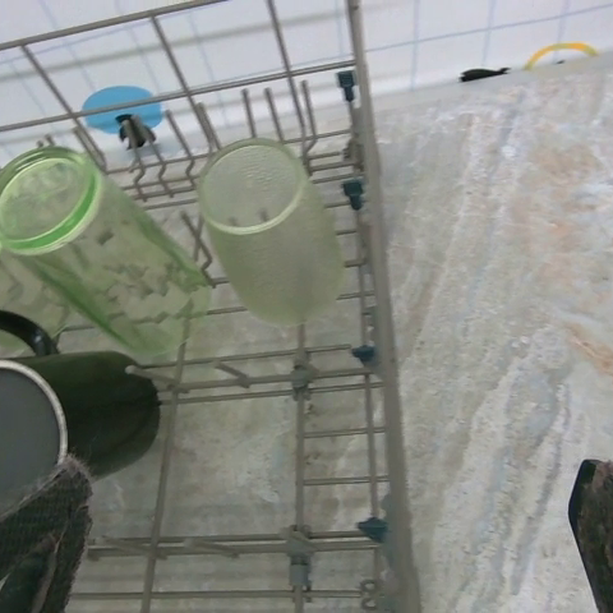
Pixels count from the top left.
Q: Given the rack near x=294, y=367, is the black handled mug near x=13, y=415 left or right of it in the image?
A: left
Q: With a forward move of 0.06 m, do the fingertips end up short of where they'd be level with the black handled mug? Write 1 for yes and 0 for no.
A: 1
